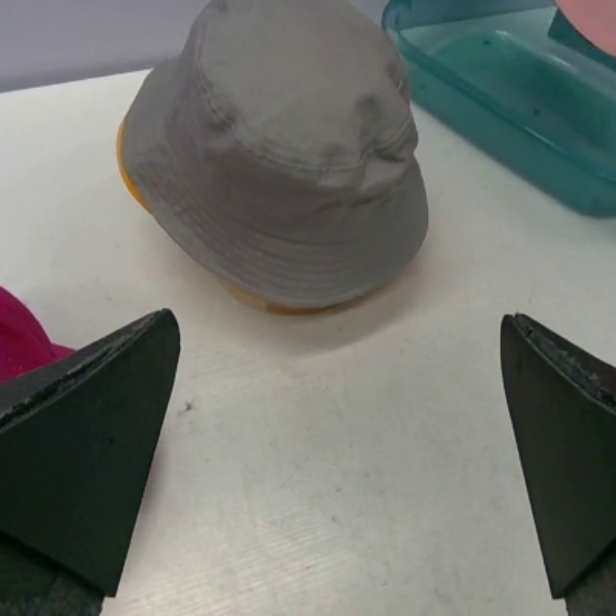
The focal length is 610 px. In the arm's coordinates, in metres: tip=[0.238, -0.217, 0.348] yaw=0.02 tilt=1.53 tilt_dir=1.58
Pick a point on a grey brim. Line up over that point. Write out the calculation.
Grey brim: pixel (288, 273)
Spot straight below the gripper: (307, 565)
Gap right in the picture ≈ -0.027 m
Gap up in the picture ≈ 0.173 m
Picture right, in the arm's axes = (cos(yaw), sin(yaw)) = (cos(0.02), sin(0.02)) = (1.000, 0.020)
Picture up, in the arm's axes = (-sin(yaw), cos(yaw)) = (-0.020, 1.000)
Move = gap right · picture right + gap up · picture up = -0.027 · (1.000, 0.020) + 0.173 · (-0.020, 1.000) = (-0.030, 0.172) m
Target = tip + move = (0.238, -0.217) + (-0.030, 0.172) = (0.208, -0.045) m
Distance to move = √((-0.030)² + 0.172²) = 0.175 m
Already lined up (within 0.02 m)? 0.175 ≥ 0.02, so no
